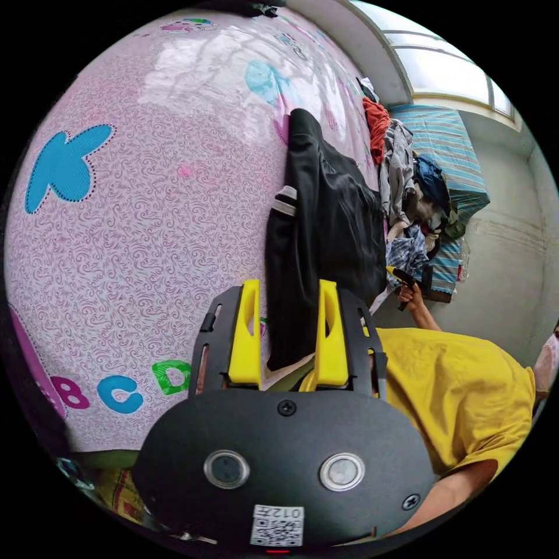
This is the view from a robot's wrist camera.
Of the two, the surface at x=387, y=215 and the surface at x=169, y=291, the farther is the surface at x=387, y=215.
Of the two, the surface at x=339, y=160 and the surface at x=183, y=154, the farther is the surface at x=339, y=160.
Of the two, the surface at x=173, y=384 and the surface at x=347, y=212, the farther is the surface at x=347, y=212.
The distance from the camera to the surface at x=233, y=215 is 17.9 cm.
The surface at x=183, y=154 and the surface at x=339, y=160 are 33.0 cm apart.
